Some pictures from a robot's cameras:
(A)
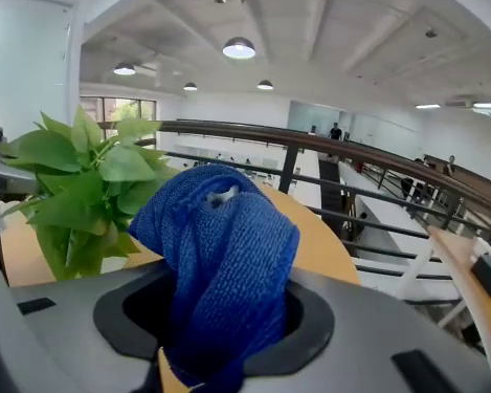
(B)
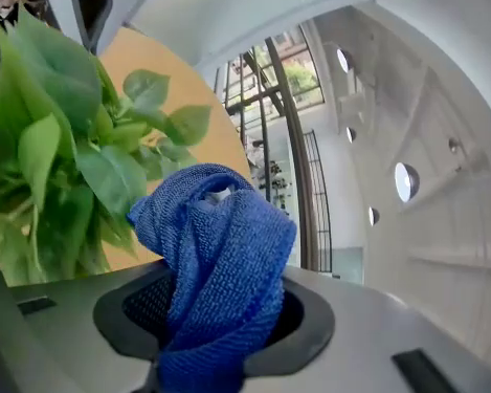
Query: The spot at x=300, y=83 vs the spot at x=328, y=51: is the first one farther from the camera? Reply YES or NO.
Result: YES
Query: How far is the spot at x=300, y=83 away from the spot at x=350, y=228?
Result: 5.36 m
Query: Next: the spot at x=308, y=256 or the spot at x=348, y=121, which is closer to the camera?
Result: The spot at x=308, y=256
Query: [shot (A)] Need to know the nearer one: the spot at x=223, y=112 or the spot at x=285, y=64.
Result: The spot at x=285, y=64
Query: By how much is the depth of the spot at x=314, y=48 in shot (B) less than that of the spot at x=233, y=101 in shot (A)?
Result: 2.55 m
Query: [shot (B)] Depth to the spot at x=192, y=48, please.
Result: 1.25 m
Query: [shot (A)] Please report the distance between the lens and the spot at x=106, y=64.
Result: 2.24 m
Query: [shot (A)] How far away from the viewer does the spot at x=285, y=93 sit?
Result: 5.31 m
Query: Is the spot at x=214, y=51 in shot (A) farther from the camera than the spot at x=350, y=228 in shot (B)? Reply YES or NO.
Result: NO
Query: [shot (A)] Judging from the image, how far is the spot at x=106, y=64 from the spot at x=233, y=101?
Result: 4.63 m
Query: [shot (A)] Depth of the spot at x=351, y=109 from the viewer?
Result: 5.20 m
